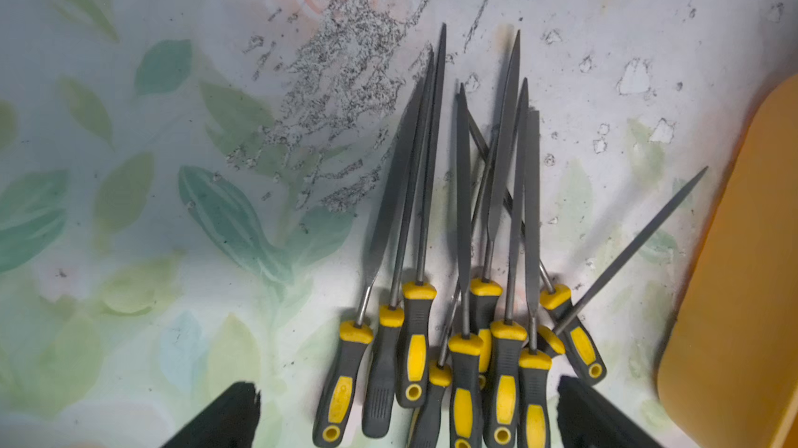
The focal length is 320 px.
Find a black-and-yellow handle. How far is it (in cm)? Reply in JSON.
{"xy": [417, 294], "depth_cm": 15.5}
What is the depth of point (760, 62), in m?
0.182
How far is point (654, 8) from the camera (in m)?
0.163
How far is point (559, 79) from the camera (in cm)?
16.0
